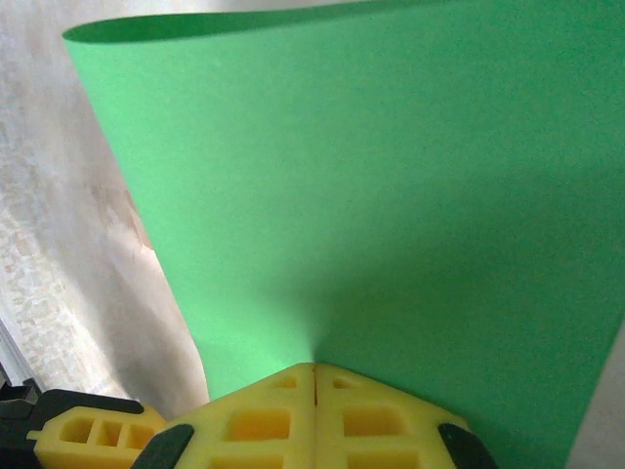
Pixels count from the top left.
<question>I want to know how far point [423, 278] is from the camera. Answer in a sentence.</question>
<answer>Point [423, 278] lies at roughly 6.7 cm from the camera.</answer>
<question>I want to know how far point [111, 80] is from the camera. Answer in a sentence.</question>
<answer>Point [111, 80] lies at roughly 10.6 cm from the camera.</answer>
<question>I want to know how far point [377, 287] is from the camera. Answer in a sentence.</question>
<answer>Point [377, 287] lies at roughly 7.3 cm from the camera.</answer>
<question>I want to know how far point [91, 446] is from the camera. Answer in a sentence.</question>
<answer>Point [91, 446] lies at roughly 14.2 cm from the camera.</answer>
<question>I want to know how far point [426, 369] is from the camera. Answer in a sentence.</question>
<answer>Point [426, 369] lies at roughly 7.2 cm from the camera.</answer>
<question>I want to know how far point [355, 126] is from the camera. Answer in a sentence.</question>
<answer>Point [355, 126] lies at roughly 6.6 cm from the camera.</answer>
